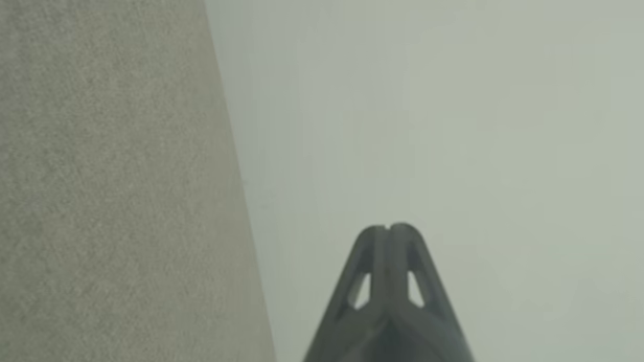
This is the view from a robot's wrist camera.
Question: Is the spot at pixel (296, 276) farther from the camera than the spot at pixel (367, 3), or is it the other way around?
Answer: Of the pair the spot at pixel (296, 276) and the spot at pixel (367, 3), the one farther out is the spot at pixel (296, 276).

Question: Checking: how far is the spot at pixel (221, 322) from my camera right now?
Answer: Along the camera's viewing axis, the spot at pixel (221, 322) is 36.1 cm out.

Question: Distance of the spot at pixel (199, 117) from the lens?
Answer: Along the camera's viewing axis, the spot at pixel (199, 117) is 33.4 cm out.

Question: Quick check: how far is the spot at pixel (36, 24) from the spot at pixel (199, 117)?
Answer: The spot at pixel (36, 24) and the spot at pixel (199, 117) sit about 13.6 cm from each other.

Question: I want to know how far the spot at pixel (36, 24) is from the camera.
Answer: The spot at pixel (36, 24) has a depth from the camera of 20.2 cm.

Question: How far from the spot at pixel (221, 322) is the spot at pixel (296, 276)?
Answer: Measured in 3D, the distance from the spot at pixel (296, 276) to the spot at pixel (221, 322) is 40.9 cm.

